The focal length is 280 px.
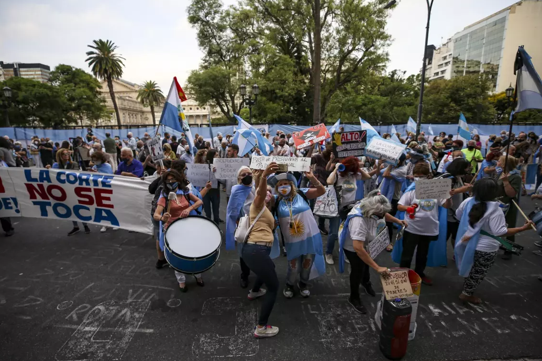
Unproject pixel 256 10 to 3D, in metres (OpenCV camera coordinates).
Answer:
(-1.24, -14.15, 23.20)

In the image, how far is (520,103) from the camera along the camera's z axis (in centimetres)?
465

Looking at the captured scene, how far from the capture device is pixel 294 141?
678 cm

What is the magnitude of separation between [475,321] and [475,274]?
1.81 ft

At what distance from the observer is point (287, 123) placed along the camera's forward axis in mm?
23484

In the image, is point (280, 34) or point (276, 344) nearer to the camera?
point (276, 344)

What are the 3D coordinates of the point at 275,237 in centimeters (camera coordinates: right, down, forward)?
(6, 77, 373)

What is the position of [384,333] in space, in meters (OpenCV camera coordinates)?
(1.13, 1.52, 2.76)

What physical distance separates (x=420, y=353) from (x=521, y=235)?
4868 millimetres

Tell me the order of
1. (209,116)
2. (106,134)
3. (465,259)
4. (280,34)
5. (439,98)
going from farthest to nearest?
(439,98), (280,34), (106,134), (209,116), (465,259)

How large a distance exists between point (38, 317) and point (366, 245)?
4171 mm

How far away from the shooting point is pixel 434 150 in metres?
8.25

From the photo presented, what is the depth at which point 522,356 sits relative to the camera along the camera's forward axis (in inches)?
112

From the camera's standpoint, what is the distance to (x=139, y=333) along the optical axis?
3161mm

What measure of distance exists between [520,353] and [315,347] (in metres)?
2.09

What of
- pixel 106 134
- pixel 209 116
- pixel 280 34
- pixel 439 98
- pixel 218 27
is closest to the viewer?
pixel 209 116

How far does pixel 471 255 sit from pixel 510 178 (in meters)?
2.25

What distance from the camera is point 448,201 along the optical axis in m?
4.10

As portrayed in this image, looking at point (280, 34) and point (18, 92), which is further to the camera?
point (18, 92)

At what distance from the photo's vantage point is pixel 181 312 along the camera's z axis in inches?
139

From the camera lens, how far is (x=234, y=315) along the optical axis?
3.47m

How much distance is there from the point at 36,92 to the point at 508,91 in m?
50.6

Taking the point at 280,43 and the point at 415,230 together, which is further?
the point at 280,43
